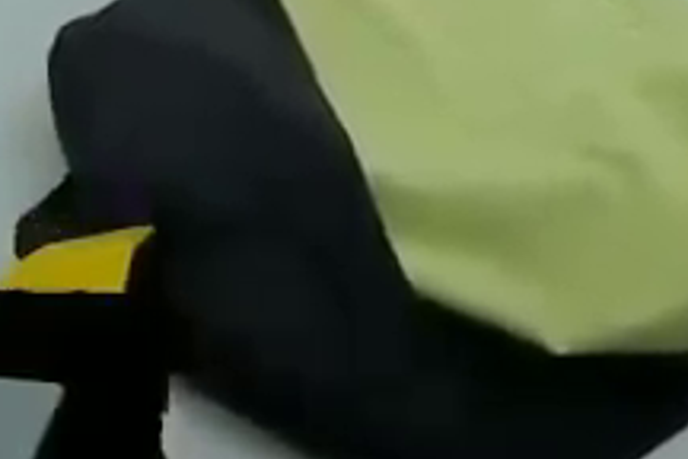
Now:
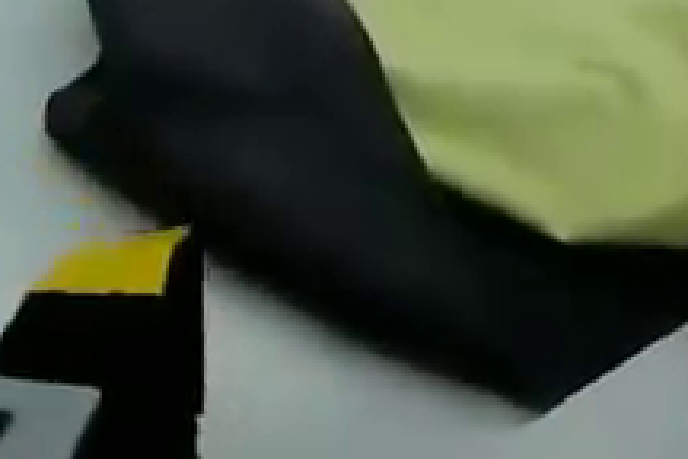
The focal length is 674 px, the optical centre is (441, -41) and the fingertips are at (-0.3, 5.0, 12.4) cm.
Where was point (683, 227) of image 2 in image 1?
[686, 329]
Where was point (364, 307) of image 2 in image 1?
[348, 439]
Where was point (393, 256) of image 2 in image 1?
[377, 385]
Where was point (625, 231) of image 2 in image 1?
[625, 339]
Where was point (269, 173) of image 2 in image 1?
[245, 304]
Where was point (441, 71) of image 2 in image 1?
[427, 172]
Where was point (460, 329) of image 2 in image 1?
[448, 457]
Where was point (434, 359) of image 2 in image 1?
out of view
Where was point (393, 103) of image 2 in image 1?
[375, 213]
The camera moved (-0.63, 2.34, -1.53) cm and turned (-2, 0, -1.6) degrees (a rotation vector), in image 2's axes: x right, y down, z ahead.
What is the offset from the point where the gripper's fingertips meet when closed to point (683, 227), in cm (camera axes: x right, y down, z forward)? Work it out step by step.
Match in image 1: (686, 329)
Lens distortion: too large to triangulate
Depth ≈ 19.0 cm
Right of the camera ≈ 7.6 cm
Down from the camera ≈ 8.4 cm
Offset = (right, down, depth) - fingertips = (7.6, 8.4, 19.0) - (-0.3, 5.0, 12.4) = (7.9, 3.4, 6.6) cm
Between the fingers? no
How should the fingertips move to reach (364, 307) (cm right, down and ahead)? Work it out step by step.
Match in image 1: (348, 439)
Lens distortion: too large to triangulate
Depth ≈ 15.1 cm
Right of the camera ≈ -1.9 cm
Down from the camera ≈ 8.7 cm
Offset = (right, down, depth) - fingertips = (-1.9, 8.7, 15.1) - (-0.3, 5.0, 12.4) = (-1.6, 3.7, 2.7) cm
Between the fingers? no
